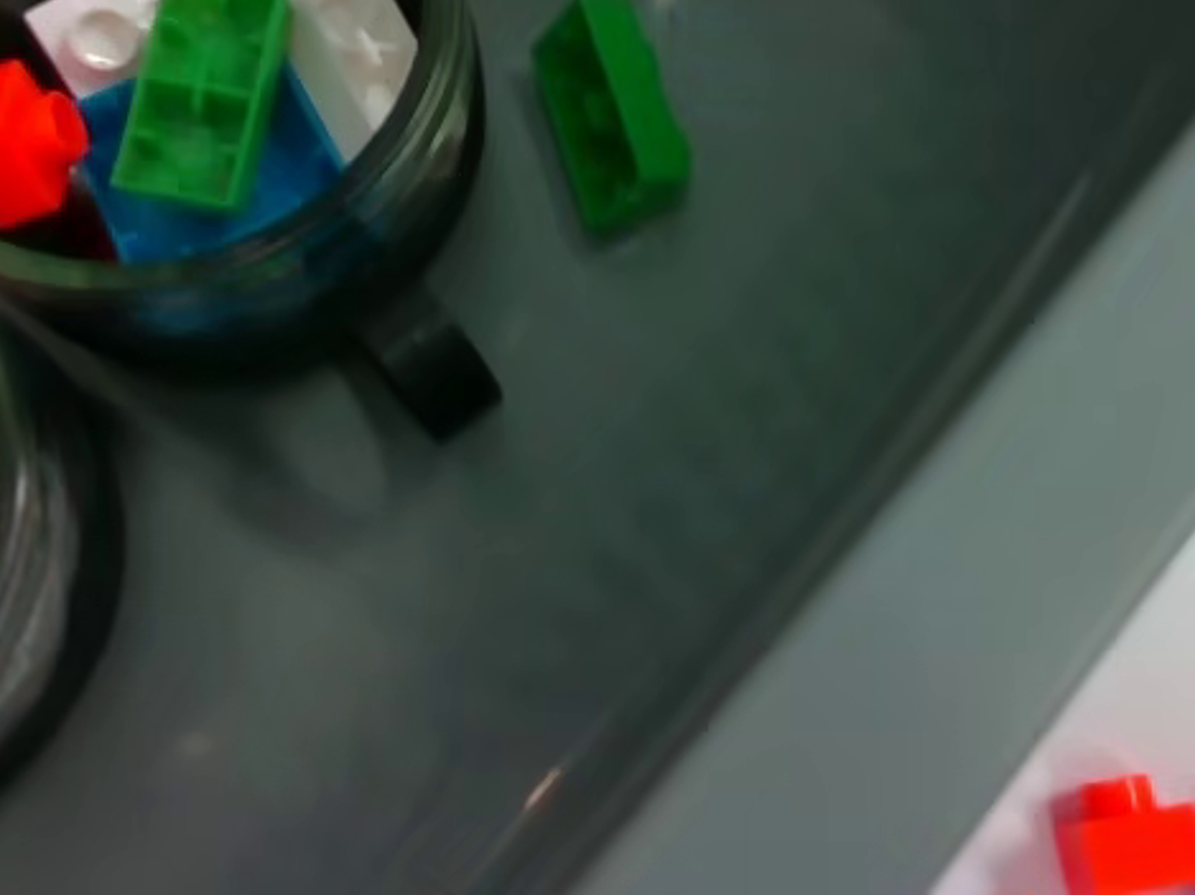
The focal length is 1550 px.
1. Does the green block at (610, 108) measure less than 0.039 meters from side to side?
yes
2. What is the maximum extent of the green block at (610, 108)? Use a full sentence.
The longest visible dimension of the green block at (610, 108) is 3.3 centimeters.
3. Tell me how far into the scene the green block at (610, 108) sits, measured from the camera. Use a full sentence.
The z-distance from the camera to the green block at (610, 108) is 22.6 centimeters.
